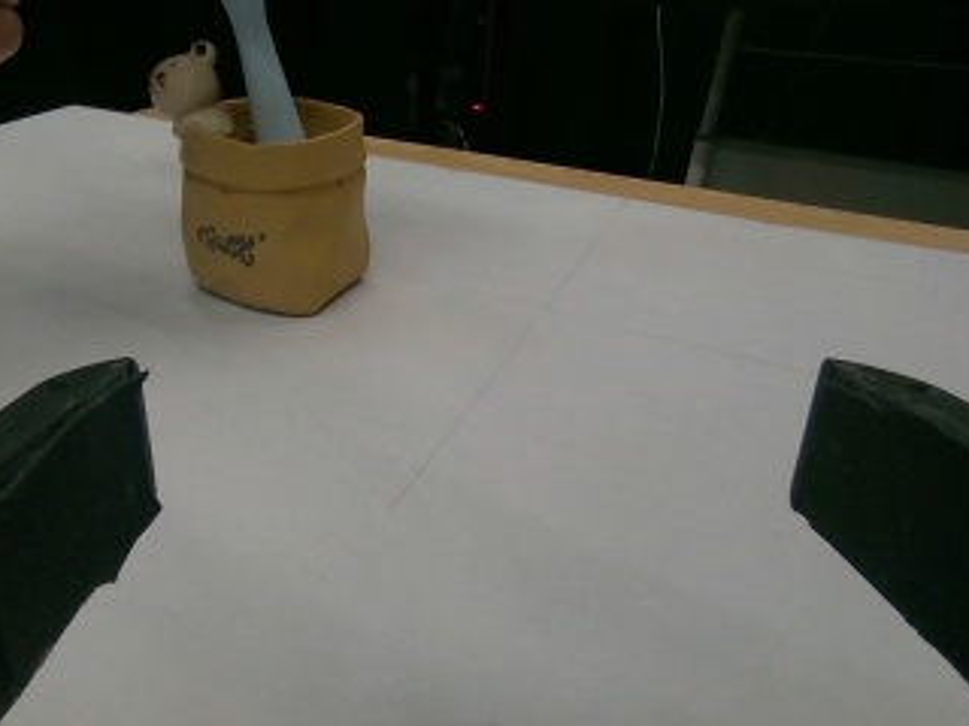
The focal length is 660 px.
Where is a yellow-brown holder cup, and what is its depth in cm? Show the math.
Pixel: (274, 204)
Edge pixels: (182, 210), (360, 204)
Span in the image = sqrt((360 - 182)^2 + (210 - 204)^2) = 178 px
Actual span ≈ 7.6 cm
Distance = focal length * actual span / span in the image = 660 * 7.6 / 178 = 28.2 cm
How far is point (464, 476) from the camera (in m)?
0.21
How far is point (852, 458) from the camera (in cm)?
7.8
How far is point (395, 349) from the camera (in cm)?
26.8
